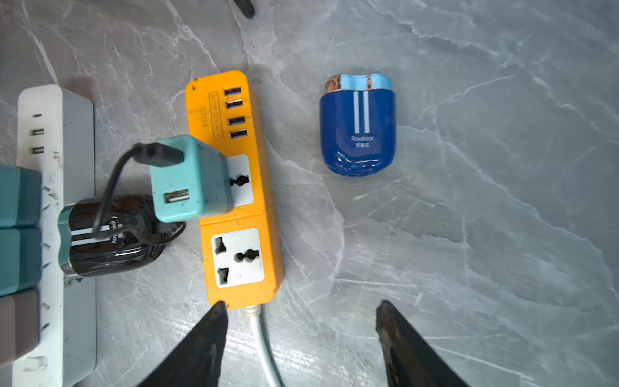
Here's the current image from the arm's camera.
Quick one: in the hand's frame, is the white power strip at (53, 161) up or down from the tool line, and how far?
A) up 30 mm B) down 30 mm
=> A
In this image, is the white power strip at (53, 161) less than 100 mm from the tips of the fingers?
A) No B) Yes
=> A
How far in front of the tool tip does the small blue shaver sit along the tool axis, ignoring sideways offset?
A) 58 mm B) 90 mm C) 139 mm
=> B
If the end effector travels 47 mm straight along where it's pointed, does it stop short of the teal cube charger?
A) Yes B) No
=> B
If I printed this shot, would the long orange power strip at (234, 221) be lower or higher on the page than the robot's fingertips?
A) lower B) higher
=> B
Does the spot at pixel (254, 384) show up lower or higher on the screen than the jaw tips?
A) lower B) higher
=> A
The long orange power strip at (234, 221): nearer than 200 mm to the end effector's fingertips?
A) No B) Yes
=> B
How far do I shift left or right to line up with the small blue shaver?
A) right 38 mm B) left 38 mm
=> A
